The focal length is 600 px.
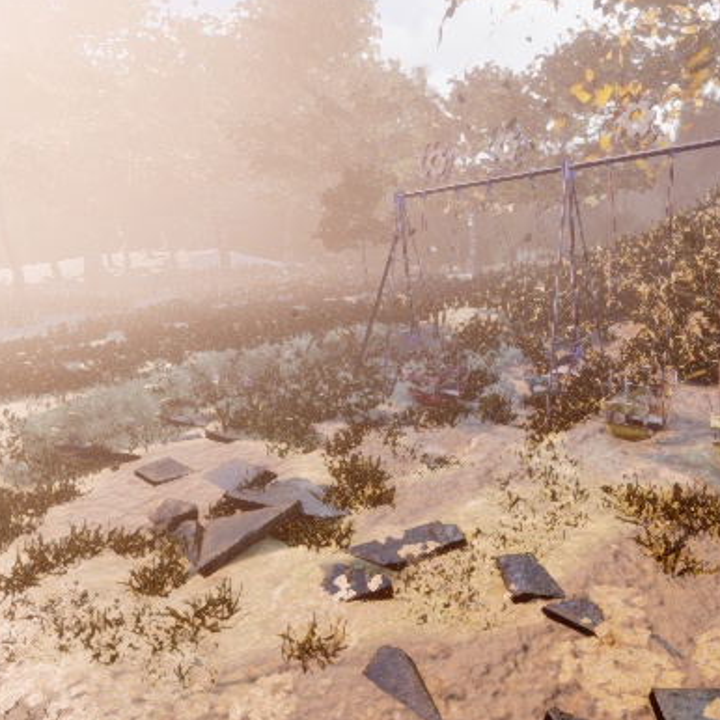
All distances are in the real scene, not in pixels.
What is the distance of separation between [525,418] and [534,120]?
43142 mm

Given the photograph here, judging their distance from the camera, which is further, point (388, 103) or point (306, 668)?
point (388, 103)

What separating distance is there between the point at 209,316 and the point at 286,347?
46.7 ft

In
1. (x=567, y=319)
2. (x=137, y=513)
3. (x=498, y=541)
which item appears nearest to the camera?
(x=498, y=541)

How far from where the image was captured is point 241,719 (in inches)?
260

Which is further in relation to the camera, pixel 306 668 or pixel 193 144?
pixel 193 144

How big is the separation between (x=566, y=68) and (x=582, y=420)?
137ft

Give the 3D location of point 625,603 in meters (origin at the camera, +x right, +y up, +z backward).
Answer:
(3.43, -3.12, -7.37)

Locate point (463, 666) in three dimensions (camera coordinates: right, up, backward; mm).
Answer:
(1210, -3509, -6795)

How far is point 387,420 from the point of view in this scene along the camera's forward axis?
53.2 ft

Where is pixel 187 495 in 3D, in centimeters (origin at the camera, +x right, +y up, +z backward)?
(-354, -283, -1307)

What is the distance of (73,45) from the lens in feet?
195

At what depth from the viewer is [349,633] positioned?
25.4 feet

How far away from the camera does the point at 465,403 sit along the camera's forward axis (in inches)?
693

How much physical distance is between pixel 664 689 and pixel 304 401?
14.6m

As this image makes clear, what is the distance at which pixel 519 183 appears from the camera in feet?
168

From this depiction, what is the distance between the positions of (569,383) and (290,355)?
37.7 ft

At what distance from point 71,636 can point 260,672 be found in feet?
8.62

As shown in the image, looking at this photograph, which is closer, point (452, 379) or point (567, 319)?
point (452, 379)

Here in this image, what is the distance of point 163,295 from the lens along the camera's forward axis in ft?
228

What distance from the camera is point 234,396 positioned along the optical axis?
826 inches

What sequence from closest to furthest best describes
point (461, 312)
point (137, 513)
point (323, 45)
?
point (137, 513) → point (461, 312) → point (323, 45)

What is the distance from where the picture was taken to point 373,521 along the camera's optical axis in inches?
419
